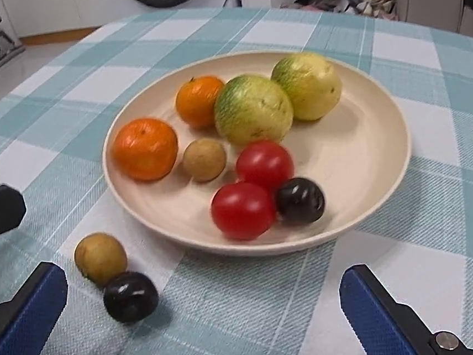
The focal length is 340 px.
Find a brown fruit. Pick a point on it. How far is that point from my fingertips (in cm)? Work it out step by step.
Where the fingertips would meet: at (205, 267), depth ≈ 12.9 cm
Brown fruit: at (203, 156), depth ≈ 20.6 cm
Forward = object depth − fingertip depth = 20.6 − 12.9 = 7.7 cm
Right of the fingertips ≈ -0.1 cm
Down from the fingertips ≈ -4.8 cm
Straight-line distance = √(forward² + right² + down²) = √(7.7² + (-0.1)² + (-4.8)²) = 9.1 cm
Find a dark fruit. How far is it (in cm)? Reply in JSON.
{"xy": [130, 296], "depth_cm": 14.9}
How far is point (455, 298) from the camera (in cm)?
13.2
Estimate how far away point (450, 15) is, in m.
0.848
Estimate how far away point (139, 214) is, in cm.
19.0
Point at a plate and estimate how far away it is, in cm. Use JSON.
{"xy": [357, 151], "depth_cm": 21.5}
